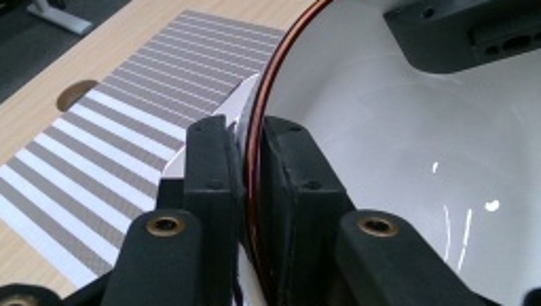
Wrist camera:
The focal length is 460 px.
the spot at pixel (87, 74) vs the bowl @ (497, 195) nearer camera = bowl @ (497, 195)
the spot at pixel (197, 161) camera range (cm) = 8.4
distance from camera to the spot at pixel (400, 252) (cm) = 6.4
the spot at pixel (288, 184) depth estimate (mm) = 75
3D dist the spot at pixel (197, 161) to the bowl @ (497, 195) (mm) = 114
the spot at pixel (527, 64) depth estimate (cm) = 13.1
